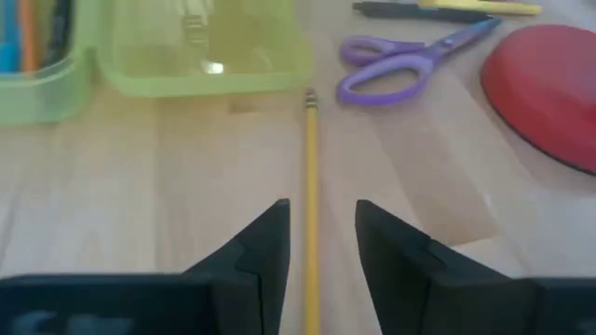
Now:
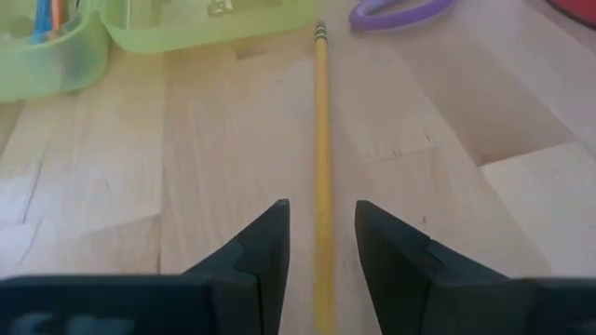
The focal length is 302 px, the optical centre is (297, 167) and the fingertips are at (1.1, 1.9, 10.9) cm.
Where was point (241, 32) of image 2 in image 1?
[237, 87]
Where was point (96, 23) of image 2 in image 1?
[89, 64]
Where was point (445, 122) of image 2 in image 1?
[409, 203]
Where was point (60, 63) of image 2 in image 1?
[43, 99]
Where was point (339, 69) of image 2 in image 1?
[326, 140]
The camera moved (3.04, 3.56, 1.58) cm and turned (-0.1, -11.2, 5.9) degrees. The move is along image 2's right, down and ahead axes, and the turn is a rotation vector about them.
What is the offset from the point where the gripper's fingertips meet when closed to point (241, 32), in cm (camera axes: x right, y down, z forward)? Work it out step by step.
In image 1: (237, 87)
Lens distortion: small
Without the rotation = (237, 87) rotated by (0.1, 11.2, -5.9) degrees = (289, 92)
Parallax in y = 92 − 32 = 60 px
Pixels from centre = 92 − 167 = -75 px
Depth = (focal length × move down − pixels from centre × move ahead) ÷ parallax = (302 × 3.56 − (-75) × 1.58) ÷ 60 = (1075.12 − (-118.5)) ÷ 60 = 1193.62 ÷ 60 = 19.9 cm
Right of the camera ≈ -3.7 cm
Down from the camera ≈ -9.1 cm
Offset = (right, down, depth) − fingertips = (-3.7, -9.1, 19.9) − (1.1, 1.9, 10.9) = (-4.8, -11.0, 9.0) cm
Between the fingers? no
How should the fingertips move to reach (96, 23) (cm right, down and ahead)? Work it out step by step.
In image 1: (89, 64)
Lens distortion: small
Without the rotation = (89, 64) rotated by (0.1, 11.2, -5.9) degrees = (158, 91)
Parallax in y = 91 − 23 = 68 px
Pixels from centre = 91 − 167 = -76 px
Depth = (focal length × move down − pixels from centre × move ahead) ÷ parallax = (302 × 3.56 − (-76) × 1.58) ÷ 68 = (1075.12 − (-120.08)) ÷ 68 = 1195.2 ÷ 68 = 17.6 cm
Right of the camera ≈ -11.9 cm
Down from the camera ≈ -8.5 cm
Offset = (right, down, depth) − fingertips = (-11.9, -8.5, 17.6) − (1.1, 1.9, 10.9) = (-13.0, -10.4, 6.7) cm
Between the fingers? no
